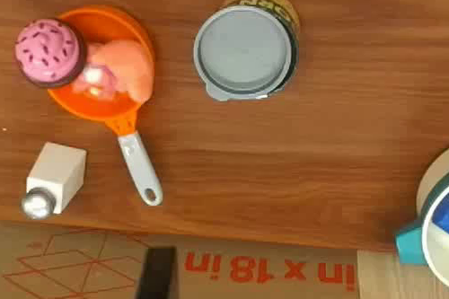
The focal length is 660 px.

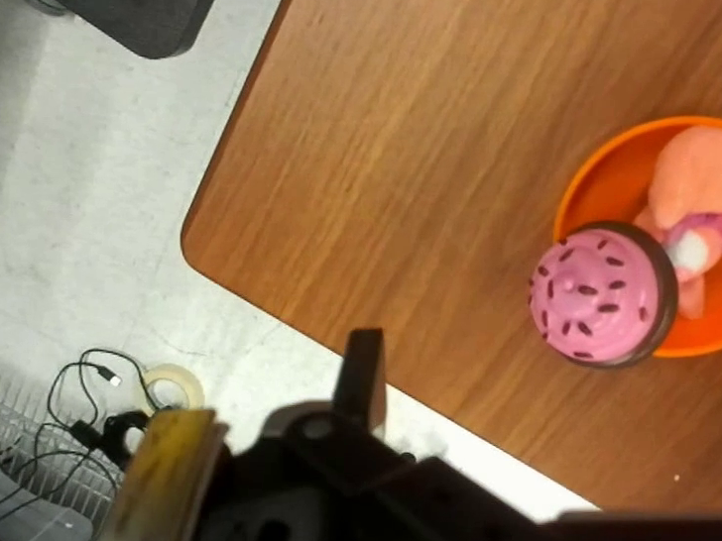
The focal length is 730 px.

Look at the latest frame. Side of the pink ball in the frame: right.
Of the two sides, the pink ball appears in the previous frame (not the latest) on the left.
